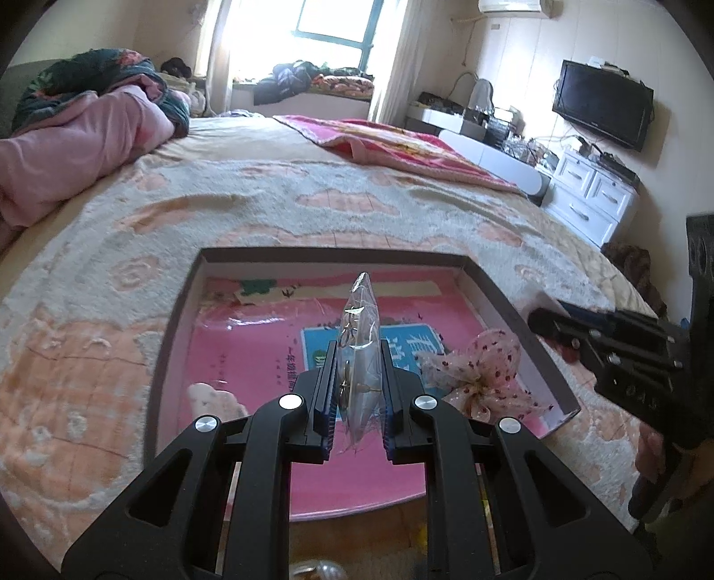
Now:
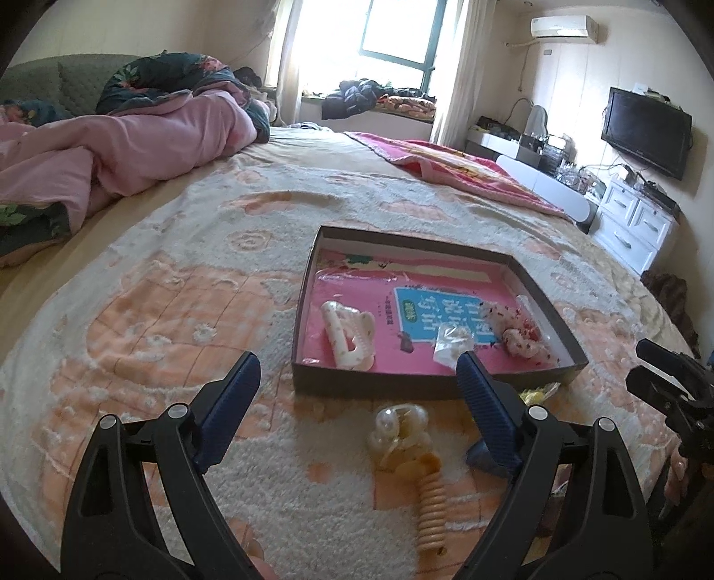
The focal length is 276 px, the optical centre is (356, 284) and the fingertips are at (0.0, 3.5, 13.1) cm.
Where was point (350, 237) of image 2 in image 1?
[243, 258]
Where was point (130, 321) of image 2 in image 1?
[21, 404]
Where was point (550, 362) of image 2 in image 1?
[532, 418]
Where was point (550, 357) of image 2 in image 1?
[531, 409]
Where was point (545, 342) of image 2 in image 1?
[524, 388]
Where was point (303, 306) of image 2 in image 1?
[165, 381]
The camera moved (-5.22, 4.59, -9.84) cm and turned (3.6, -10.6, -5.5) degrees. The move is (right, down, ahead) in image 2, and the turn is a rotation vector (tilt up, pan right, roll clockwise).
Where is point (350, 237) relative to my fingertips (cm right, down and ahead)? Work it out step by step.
Same point in image 1: (243, 258)
Lens distortion: too large to triangulate
Depth ≈ 36.8 cm
Right of the camera = (x − centre x) × depth ÷ focal length = (350 − 356) × 36.8 ÷ 276 = -0.8 cm
Down from the camera = (y − centre y) × depth ÷ focal length = (237 − 284) × 36.8 ÷ 276 = -6.3 cm
Offset = (right, down, depth) − fingertips = (-0.8, -6.3, 36.8) − (0.0, 3.5, 13.1) = (-0.8, -9.8, 23.7) cm
If I closed now, would that point be between the fingertips? no
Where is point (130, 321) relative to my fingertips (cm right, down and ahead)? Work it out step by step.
Same point in image 1: (21, 404)
Lens distortion: too large to triangulate
Depth ≈ 21.3 cm
Right of the camera ≈ -23.4 cm
Down from the camera ≈ 3.9 cm
Offset = (right, down, depth) − fingertips = (-23.4, 3.9, 21.3) − (0.0, 3.5, 13.1) = (-23.4, 0.4, 8.2) cm
If I closed now, would that point be between the fingertips? no
